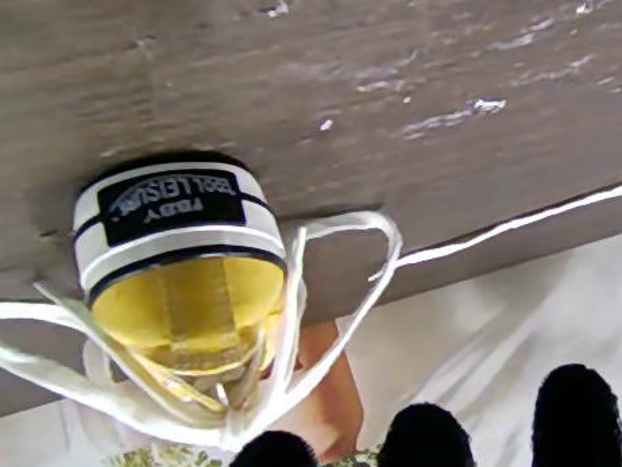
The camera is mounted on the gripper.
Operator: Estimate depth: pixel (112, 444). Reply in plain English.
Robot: That's 56.4 cm.
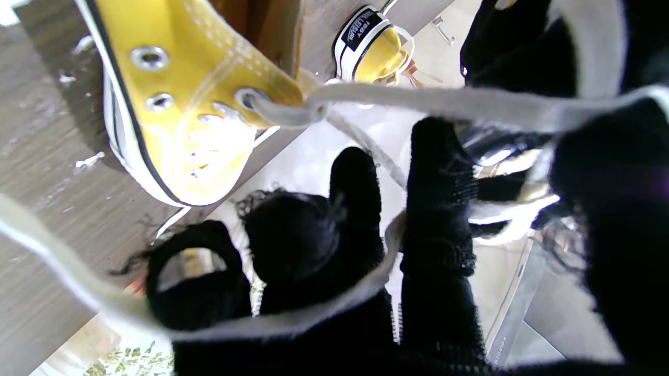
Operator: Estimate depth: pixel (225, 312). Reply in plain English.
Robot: That's 7.8 cm.
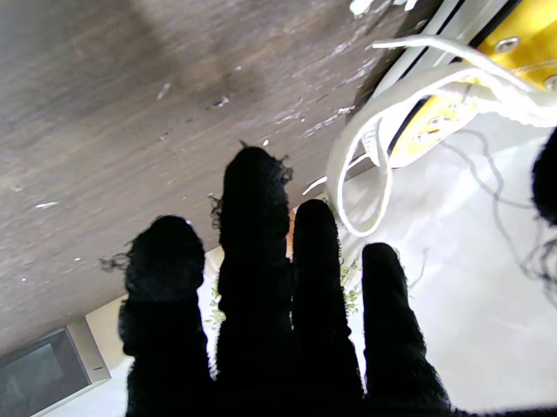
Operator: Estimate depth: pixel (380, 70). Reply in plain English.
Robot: That's 19.0 cm.
